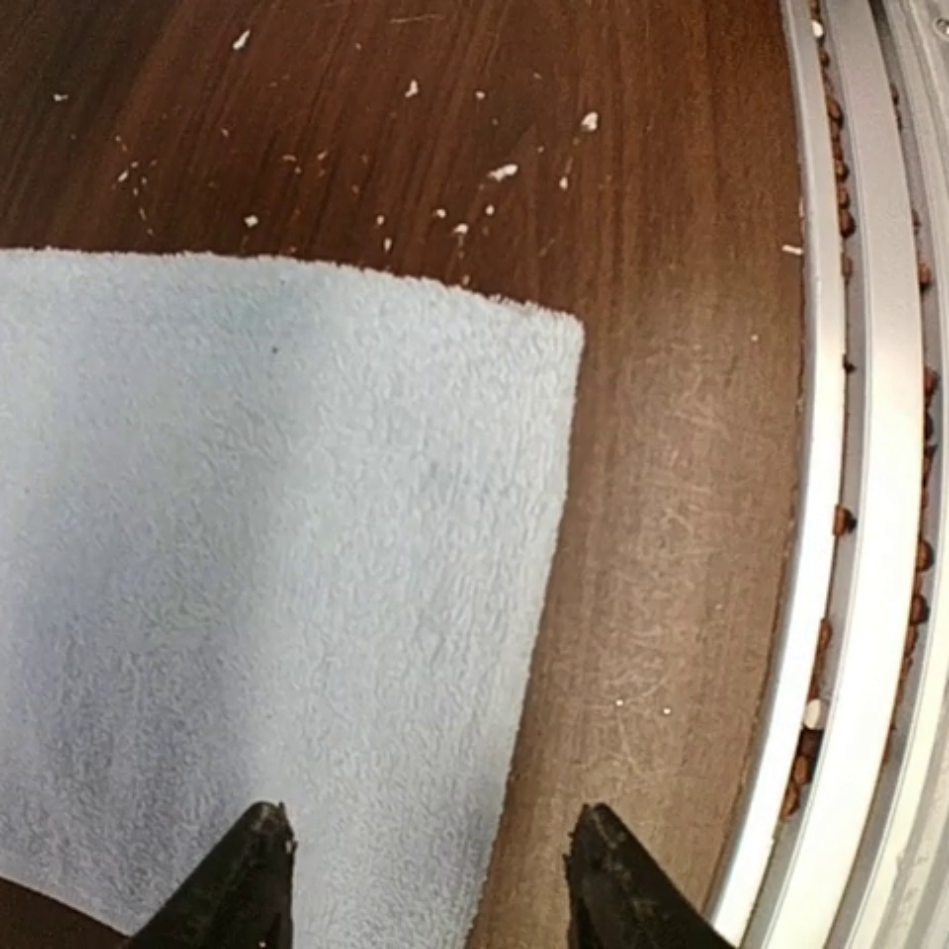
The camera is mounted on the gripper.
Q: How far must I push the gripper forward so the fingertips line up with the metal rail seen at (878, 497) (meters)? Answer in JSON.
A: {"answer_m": 0.074}
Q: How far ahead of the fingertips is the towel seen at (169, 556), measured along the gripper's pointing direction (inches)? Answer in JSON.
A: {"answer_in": 2.8}
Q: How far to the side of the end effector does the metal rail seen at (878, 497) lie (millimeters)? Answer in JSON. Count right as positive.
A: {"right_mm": 121}
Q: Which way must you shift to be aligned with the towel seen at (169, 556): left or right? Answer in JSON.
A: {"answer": "left"}
